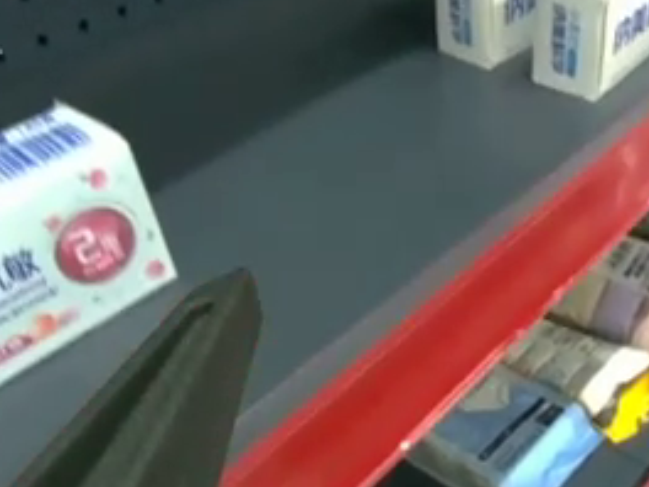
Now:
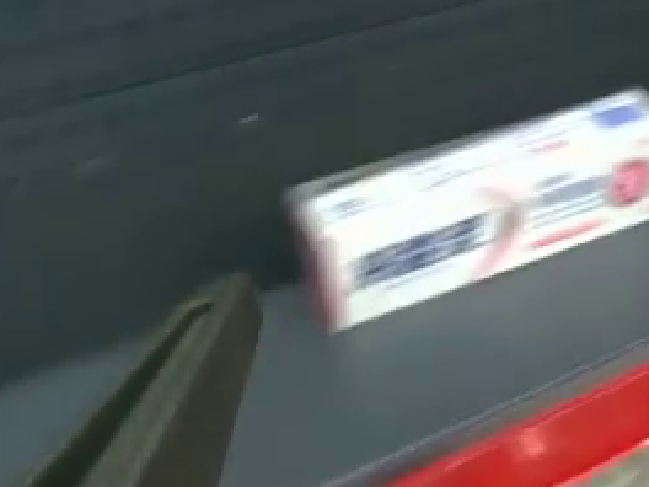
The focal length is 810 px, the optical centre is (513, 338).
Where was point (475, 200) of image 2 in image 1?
out of view
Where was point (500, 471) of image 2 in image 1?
out of view
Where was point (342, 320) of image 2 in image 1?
out of view
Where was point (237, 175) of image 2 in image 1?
out of view
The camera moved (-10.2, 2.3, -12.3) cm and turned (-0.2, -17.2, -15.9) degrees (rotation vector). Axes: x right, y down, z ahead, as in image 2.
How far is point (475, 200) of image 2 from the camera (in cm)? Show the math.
Match in image 1: out of view, so can't triangulate
Depth ≈ 37.7 cm
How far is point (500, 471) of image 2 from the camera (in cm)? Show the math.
Match in image 1: out of view, so can't triangulate
Depth ≈ 34.8 cm
